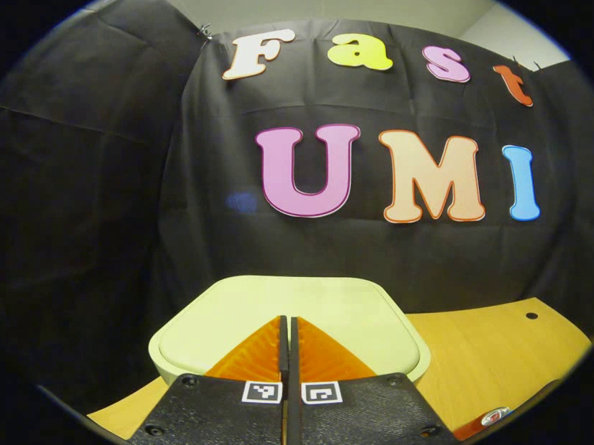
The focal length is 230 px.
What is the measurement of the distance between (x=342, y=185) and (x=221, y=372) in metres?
0.59

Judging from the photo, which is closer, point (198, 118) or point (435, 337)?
point (435, 337)

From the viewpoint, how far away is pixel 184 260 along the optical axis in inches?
28.37

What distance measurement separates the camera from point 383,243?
604 millimetres

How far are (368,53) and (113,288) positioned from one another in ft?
3.76

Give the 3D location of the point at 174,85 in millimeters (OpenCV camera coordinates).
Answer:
(-418, -536, 569)

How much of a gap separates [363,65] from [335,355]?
0.83m

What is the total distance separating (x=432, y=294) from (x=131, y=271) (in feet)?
2.96

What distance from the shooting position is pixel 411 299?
1.960ft

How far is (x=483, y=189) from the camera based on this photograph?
52.4 centimetres

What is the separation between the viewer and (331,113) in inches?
23.48

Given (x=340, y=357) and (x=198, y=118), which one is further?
(x=198, y=118)

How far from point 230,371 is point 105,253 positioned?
0.57m

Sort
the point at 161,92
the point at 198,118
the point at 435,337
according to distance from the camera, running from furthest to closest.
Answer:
the point at 198,118 > the point at 161,92 > the point at 435,337

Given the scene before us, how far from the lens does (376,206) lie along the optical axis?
1.962 feet

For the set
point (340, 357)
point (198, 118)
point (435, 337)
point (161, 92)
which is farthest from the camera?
point (198, 118)

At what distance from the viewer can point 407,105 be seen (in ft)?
1.83

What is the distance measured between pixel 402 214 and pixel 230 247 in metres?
0.53

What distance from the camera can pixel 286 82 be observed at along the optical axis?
0.61 meters

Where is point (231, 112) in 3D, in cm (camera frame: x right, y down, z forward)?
(-21.4, -41.4, 65.7)

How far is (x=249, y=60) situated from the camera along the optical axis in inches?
24.22

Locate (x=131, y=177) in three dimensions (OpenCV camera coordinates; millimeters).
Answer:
(-455, -140, 503)
